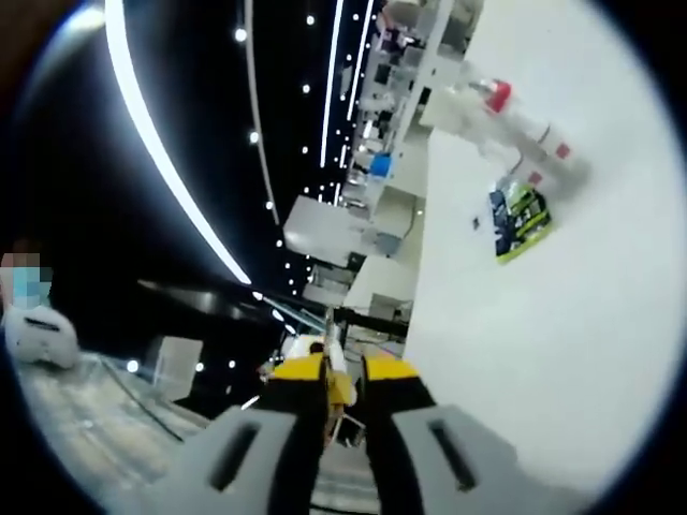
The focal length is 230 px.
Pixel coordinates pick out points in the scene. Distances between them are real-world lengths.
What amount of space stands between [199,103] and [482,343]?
115.75 inches

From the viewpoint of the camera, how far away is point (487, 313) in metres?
0.270

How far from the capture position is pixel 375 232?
4316mm

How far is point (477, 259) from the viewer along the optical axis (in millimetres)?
346

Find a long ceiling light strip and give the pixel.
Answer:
[161, 150]

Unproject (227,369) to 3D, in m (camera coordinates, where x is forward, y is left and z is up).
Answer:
(3.698, 2.381, -2.328)

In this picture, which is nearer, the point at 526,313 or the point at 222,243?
the point at 526,313

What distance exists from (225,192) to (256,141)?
2.889 feet

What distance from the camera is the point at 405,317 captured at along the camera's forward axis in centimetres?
219.3

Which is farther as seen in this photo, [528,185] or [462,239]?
[462,239]

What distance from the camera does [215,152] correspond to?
234.6 centimetres

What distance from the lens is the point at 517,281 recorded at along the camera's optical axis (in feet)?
0.737

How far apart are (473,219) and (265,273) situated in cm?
507.7

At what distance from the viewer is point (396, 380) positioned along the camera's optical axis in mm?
79

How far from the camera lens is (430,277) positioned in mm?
546

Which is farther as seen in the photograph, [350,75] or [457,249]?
[350,75]

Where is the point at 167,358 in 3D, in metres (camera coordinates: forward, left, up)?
(1.733, 1.968, -1.159)

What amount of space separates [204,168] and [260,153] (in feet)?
2.937
